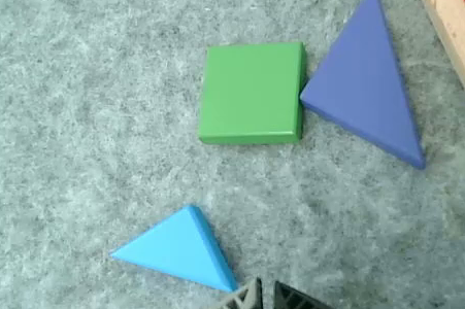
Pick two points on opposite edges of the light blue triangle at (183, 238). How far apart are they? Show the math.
Physical span ≈ 2.6 cm
Edges: (173, 275), (194, 205)
Span in the image = √((194 − 173)² + (275 − 205)²) = 73 px
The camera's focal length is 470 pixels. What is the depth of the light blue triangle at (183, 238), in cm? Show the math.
Depth = focal length × physical span / span in the image = 470 × 2.6 / 73 = 16.7 cm
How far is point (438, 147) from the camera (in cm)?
16.2
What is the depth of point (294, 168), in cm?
17.0
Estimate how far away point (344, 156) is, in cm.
16.7
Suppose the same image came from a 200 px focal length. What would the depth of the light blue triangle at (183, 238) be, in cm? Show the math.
Depth = focal length × physical span / span in the image = 200 × 2.6 / 73 = 7.1 cm
